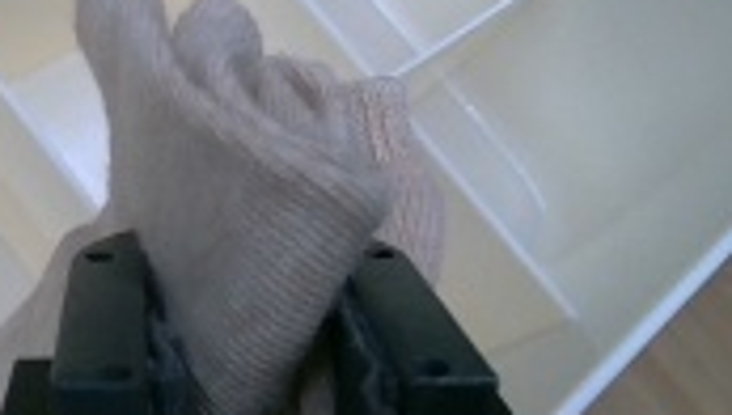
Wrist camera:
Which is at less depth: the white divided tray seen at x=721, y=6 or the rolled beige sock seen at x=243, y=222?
The rolled beige sock is closest.
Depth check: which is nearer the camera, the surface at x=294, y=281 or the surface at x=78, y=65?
That's the surface at x=294, y=281.
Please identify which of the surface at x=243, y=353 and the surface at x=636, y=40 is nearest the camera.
It's the surface at x=243, y=353.
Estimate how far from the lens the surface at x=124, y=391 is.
Approximately 6.8 centimeters.
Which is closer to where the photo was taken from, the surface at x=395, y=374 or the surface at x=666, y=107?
The surface at x=395, y=374, I think.
